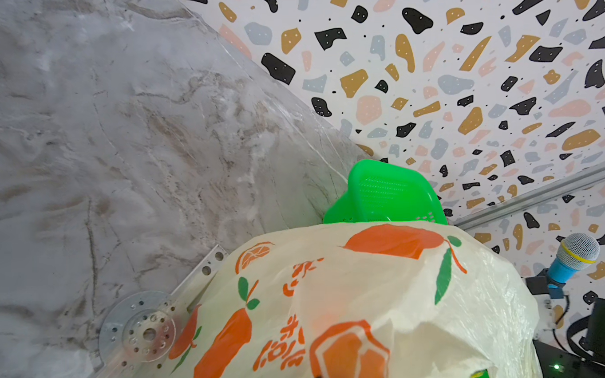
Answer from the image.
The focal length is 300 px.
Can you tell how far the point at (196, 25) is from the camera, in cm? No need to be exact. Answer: 44 centimetres.
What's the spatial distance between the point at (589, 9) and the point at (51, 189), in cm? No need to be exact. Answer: 67 centimetres.
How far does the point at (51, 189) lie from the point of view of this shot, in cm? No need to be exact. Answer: 26 centimetres.
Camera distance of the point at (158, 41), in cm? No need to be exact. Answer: 39 centimetres.
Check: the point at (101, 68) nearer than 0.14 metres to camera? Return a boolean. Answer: False
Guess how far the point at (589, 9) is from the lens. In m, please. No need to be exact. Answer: 0.41 metres.
